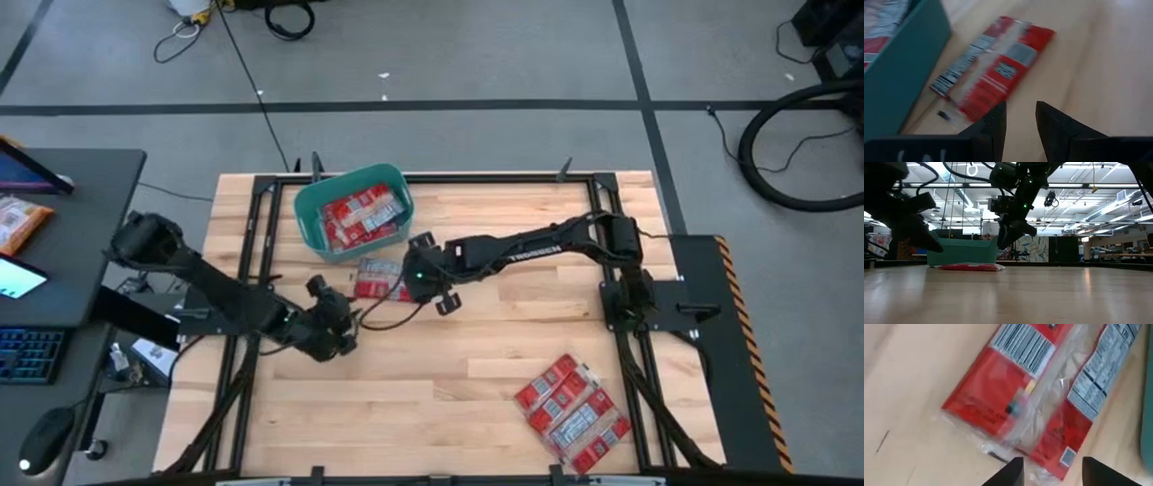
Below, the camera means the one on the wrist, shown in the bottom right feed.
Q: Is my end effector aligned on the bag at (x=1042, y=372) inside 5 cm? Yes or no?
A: yes
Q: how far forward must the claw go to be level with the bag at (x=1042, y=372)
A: ~7.0 cm
